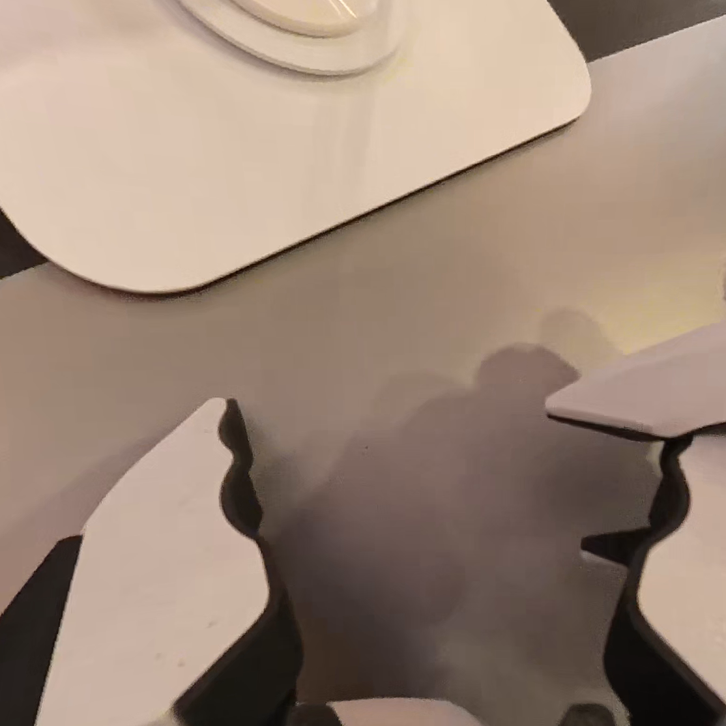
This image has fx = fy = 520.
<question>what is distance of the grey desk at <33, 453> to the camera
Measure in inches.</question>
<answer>~5.3 in</answer>
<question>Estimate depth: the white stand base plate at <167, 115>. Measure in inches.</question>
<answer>~6.7 in</answer>
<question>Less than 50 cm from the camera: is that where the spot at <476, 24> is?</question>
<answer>yep</answer>
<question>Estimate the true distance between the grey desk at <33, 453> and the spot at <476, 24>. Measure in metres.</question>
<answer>~0.217 m</answer>
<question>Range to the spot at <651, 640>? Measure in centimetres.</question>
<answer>~5.7 cm</answer>
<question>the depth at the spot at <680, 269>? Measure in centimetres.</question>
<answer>~22.1 cm</answer>
